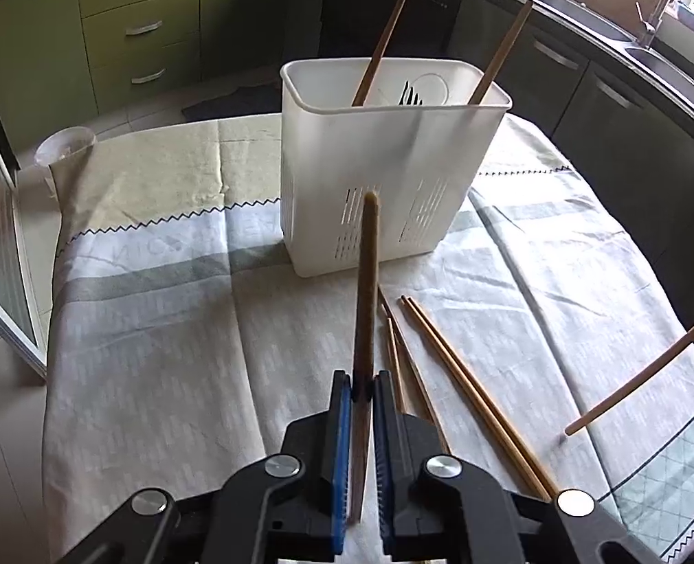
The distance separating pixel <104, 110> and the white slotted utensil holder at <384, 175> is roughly 1.641 m.
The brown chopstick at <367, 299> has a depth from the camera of 0.120 m.
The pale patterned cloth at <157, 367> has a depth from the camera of 0.271 m.
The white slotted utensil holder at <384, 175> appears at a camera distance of 0.260 m.
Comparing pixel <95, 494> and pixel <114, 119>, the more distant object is pixel <114, 119>.
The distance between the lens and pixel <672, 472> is 0.263 m.
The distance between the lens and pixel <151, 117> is 1.543 m.
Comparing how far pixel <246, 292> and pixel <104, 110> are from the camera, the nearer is pixel <246, 292>.
